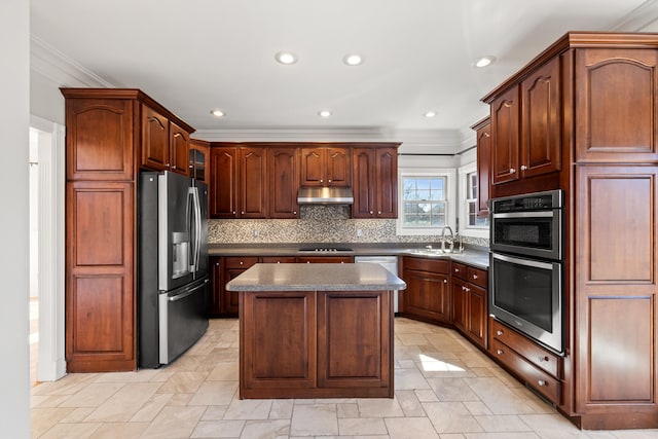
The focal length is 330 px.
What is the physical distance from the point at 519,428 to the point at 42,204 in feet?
13.2

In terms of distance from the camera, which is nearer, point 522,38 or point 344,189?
point 522,38

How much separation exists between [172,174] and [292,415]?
2337mm

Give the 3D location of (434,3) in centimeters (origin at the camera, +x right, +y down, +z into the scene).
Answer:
(68, -138, 209)

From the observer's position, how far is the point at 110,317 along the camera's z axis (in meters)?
2.91

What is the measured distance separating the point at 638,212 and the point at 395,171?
300 centimetres

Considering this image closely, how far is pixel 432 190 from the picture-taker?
5.24 metres

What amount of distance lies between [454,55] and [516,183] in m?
1.19

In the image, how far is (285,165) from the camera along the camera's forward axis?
477 centimetres

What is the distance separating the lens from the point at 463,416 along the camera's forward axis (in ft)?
7.45

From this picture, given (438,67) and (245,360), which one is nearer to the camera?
(245,360)

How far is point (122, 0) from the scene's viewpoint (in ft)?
6.77

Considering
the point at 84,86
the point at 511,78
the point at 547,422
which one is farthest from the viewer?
the point at 84,86

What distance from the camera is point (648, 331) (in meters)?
2.05

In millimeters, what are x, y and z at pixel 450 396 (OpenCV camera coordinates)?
(946, 1373, 2535)

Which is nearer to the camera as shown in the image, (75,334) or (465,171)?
(75,334)

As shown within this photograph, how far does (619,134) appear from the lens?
2.06 meters

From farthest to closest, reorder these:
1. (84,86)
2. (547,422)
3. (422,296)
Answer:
1. (422,296)
2. (84,86)
3. (547,422)

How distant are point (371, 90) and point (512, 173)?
1668 millimetres

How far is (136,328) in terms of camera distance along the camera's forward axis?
2.95m

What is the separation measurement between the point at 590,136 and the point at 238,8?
240 cm

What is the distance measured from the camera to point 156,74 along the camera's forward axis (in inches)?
123

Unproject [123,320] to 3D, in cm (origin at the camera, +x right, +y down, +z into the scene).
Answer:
(-183, 90, 292)
